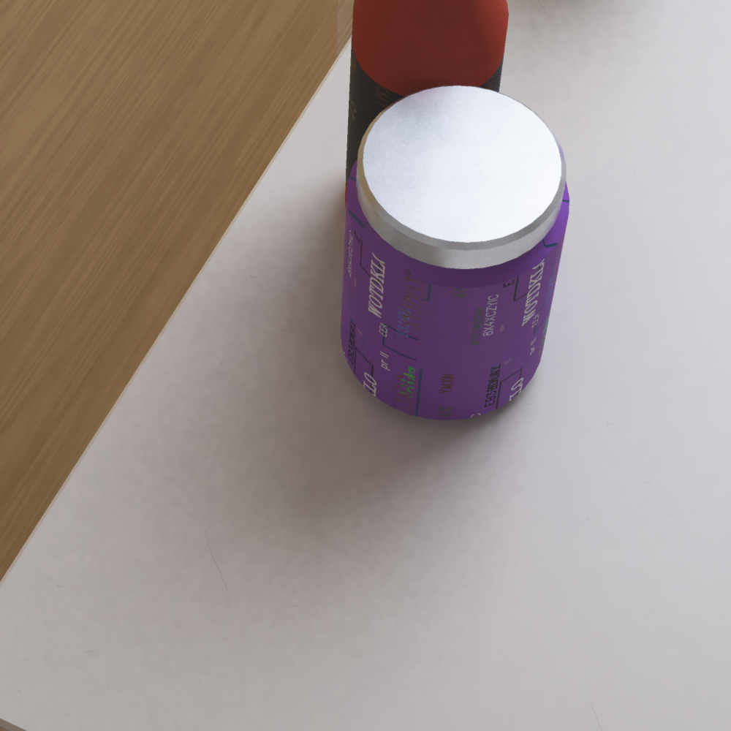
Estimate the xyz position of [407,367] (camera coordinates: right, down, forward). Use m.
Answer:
(0.016, 0.001, 0.789)

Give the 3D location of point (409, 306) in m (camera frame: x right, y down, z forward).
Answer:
(0.016, -0.021, 0.757)

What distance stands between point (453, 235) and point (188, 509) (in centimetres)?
15.4

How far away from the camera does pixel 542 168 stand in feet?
2.445

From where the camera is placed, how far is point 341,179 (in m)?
0.884

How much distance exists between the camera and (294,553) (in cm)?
78.7

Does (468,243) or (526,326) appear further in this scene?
(526,326)

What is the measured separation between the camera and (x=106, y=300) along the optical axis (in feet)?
5.368

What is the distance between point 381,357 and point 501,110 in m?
0.104

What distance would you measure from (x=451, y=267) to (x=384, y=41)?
92 millimetres

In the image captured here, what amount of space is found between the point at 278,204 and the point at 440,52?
0.137 metres

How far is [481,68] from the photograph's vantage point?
77.6 centimetres

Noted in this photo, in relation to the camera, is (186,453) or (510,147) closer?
(510,147)

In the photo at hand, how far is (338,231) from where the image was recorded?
869 mm

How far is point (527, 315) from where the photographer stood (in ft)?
2.535

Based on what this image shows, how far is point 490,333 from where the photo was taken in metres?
0.768

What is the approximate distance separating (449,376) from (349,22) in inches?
51.25

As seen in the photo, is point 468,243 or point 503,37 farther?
point 503,37

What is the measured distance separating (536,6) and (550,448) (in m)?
0.228

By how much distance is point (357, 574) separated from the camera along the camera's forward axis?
783mm

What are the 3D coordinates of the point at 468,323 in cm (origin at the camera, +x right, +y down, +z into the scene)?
(3.7, -1.5, 75.9)
